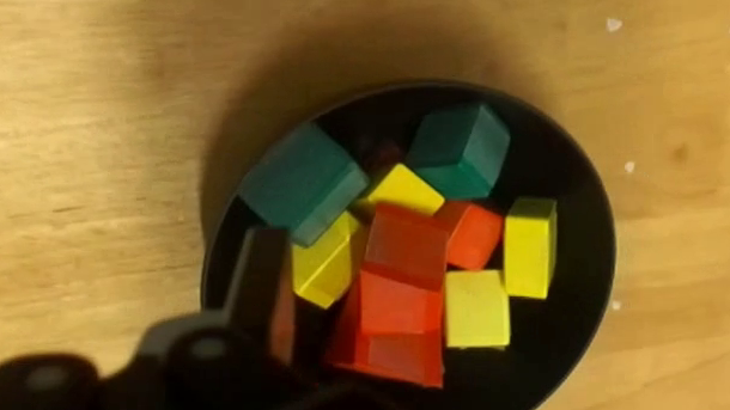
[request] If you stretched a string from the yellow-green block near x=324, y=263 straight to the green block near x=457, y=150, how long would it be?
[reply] roughly 73 millimetres
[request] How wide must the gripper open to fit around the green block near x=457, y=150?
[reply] roughly 39 millimetres
